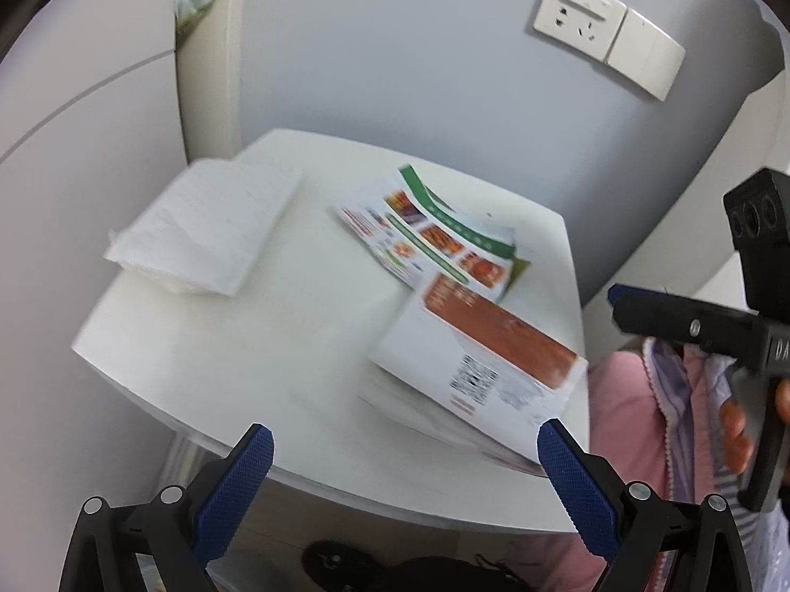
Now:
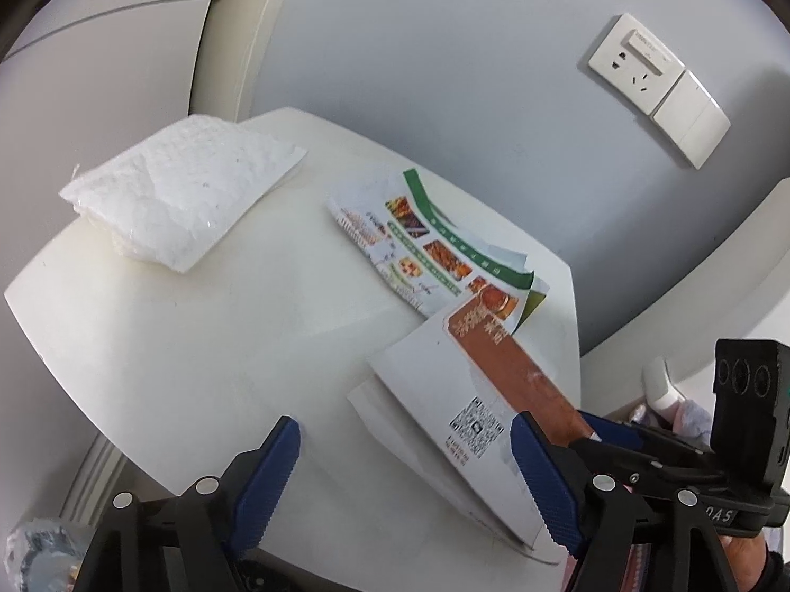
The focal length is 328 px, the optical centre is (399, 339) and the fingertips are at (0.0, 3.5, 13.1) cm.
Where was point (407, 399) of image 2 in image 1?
[407, 376]
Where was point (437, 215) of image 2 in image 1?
[434, 202]
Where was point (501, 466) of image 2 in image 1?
[504, 406]
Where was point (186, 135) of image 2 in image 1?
[199, 184]
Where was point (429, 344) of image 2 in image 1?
[414, 325]
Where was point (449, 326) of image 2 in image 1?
[426, 304]
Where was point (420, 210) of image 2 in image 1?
[418, 200]
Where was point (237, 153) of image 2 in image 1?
[246, 188]
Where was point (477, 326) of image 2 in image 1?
[450, 297]
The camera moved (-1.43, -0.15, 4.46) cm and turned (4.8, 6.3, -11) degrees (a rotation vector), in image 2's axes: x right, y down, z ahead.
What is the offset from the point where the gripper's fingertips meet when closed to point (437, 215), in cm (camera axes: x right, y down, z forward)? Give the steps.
Same point in image 1: (434, 202)
Lens distortion: too large to triangulate
Depth ≈ 23.4 cm
Right of the camera ≈ 2.8 cm
Down from the camera ≈ -9.3 cm
From the fingertips = (right, down, depth) - fingertips = (2.8, -9.3, 23.4) - (0.0, 3.5, 13.1) = (2.8, -12.8, 10.3) cm
Would the fingertips close on that exact spot? no
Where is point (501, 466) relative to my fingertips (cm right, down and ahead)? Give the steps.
Same point in image 1: (504, 406)
Lens distortion: small
Corrected for the turn = (504, 406) rotated by (-4.8, -6.3, 11) degrees = (450, 448)
Shift in x = 450 - 501 = -51 px
Pixels from centre = 450 - 399 = 51 px
Depth = (focal length × move right - pixels from centre × move ahead) / shift = (328 × (-1.43) - 51 × 4.46) / (-51) = (-469.04 - 227.46) / (-51) = -696.5 / (-51) = 13.7 cm
Right of the camera ≈ 4.6 cm
Down from the camera ≈ 5.8 cm
From the fingertips = (right, down, depth) - fingertips = (4.6, 5.8, 13.7) - (0.0, 3.5, 13.1) = (4.6, 2.3, 0.6) cm
Would the fingertips close on that exact spot? no
